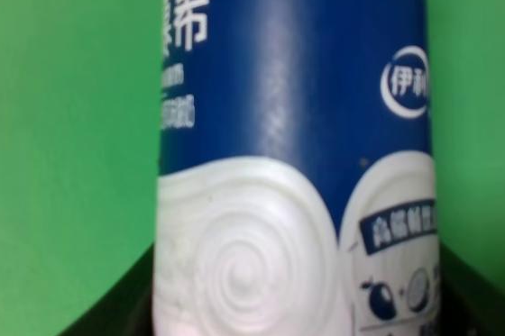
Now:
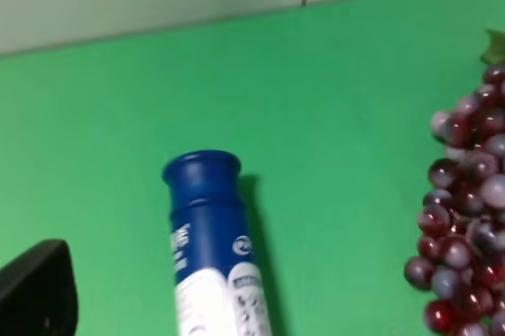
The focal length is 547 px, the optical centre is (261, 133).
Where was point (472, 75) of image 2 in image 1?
out of view
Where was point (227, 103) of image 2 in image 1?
out of view
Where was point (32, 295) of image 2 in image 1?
on the gripper
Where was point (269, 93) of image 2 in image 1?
out of view
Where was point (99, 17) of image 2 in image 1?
out of view
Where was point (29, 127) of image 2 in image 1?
out of view
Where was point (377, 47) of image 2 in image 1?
out of view
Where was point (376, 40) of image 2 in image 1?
out of view
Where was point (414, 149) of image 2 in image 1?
out of view
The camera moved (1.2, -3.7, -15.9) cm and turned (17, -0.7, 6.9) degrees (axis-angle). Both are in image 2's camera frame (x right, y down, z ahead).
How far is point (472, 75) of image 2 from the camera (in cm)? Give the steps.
Same point in image 1: out of view, so can't triangulate
Depth by eye ≈ 43.8 cm
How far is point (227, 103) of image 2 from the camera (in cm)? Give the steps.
Same point in image 1: out of view, so can't triangulate
Depth by eye ≈ 43.0 cm
